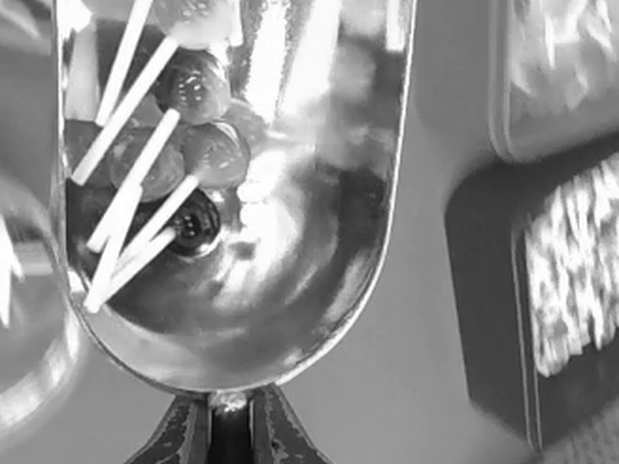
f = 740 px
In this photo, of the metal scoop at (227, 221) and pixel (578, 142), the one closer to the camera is the metal scoop at (227, 221).
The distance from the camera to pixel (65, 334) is 12.9 inches.
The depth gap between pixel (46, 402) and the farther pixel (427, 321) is 5.0 inches.
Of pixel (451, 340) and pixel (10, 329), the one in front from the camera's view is pixel (10, 329).
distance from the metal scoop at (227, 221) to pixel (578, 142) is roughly 14.1 inches
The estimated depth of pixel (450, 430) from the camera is 19.9 inches.
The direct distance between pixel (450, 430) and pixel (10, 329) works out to 12.4 inches.
